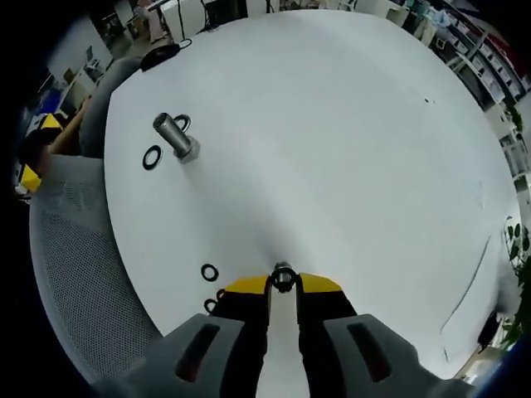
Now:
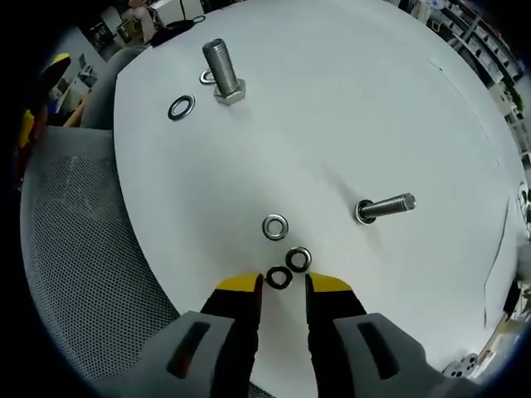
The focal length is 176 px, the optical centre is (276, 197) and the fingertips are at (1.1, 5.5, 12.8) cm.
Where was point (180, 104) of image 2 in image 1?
[152, 153]
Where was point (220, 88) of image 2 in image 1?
[177, 150]
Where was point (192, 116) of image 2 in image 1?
[160, 168]
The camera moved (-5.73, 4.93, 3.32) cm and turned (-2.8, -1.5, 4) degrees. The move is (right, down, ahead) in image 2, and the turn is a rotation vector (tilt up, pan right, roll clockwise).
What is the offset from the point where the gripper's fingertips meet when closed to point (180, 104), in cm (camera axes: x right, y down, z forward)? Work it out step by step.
Same point in image 1: (152, 153)
Lens distortion: too large to triangulate
Depth by eye ≈ 15.8 cm
Right of the camera ≈ -11.0 cm
Down from the camera ≈ -10.8 cm
Offset = (right, down, depth) - fingertips = (-11.0, -10.8, 15.8) - (1.1, 5.5, 12.8) = (-12.1, -16.3, 3.0) cm
Between the fingers? no
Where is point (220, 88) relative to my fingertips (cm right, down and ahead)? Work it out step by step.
Same point in image 1: (177, 150)
Lens distortion: too large to triangulate
Depth by eye ≈ 13.5 cm
Right of the camera ≈ -5.3 cm
Down from the camera ≈ -10.3 cm
Offset = (right, down, depth) - fingertips = (-5.3, -10.3, 13.5) - (1.1, 5.5, 12.8) = (-6.4, -15.8, 0.7) cm
Between the fingers? no
